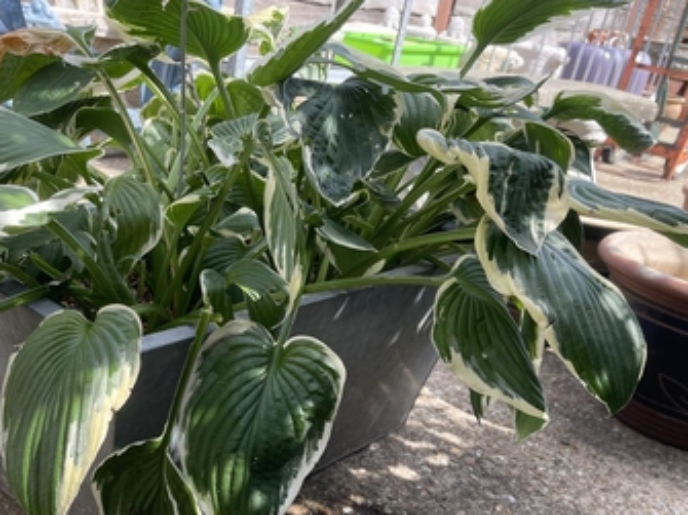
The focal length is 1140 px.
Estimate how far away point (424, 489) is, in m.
1.286
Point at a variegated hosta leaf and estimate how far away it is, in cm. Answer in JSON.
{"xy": [64, 405], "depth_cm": 83.4}
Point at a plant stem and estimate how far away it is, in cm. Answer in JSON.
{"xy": [185, 374], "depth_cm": 94.9}
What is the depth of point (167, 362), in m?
0.968
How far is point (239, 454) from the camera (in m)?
0.886
